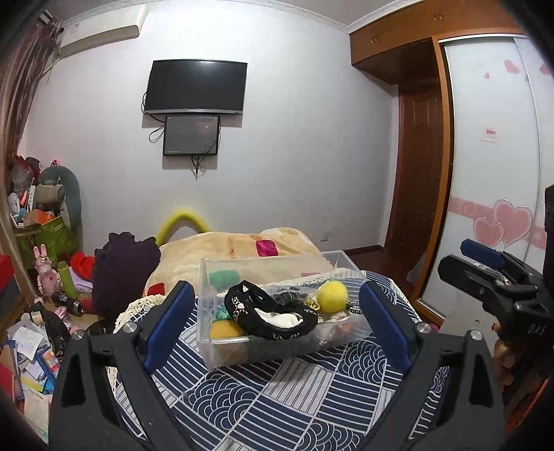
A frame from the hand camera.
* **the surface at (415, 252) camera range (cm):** 184.4
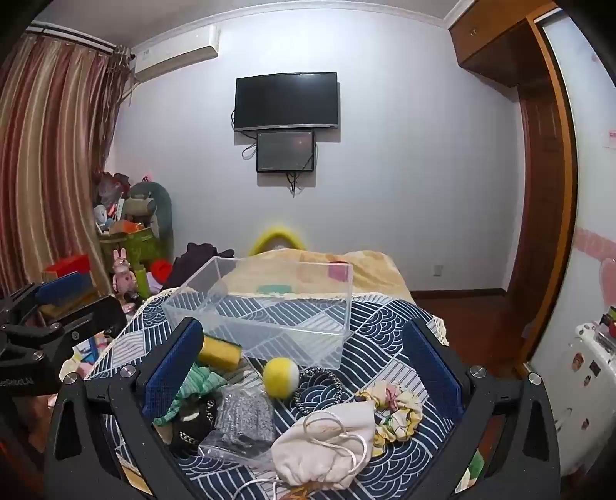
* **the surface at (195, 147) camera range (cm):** 158.3
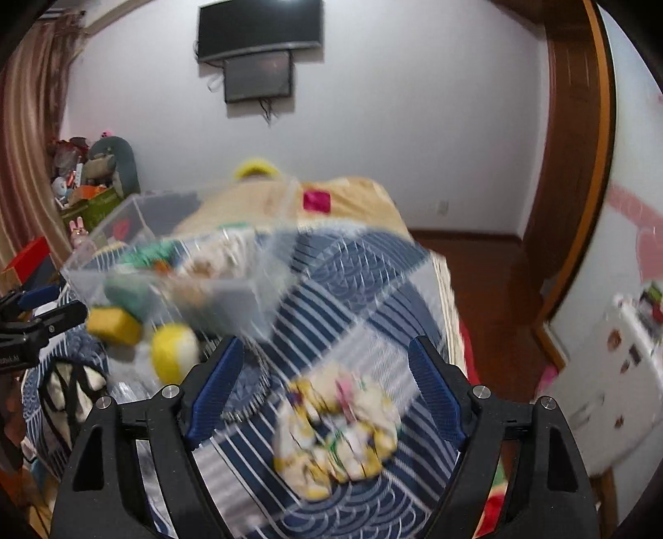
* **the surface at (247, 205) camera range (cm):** 28.9
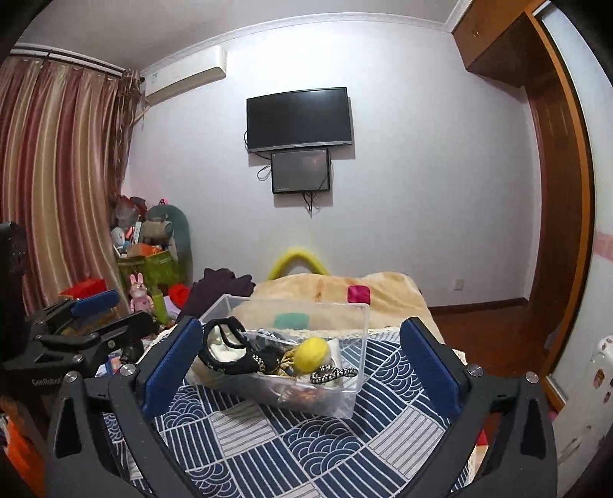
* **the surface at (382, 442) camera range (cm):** 19.4
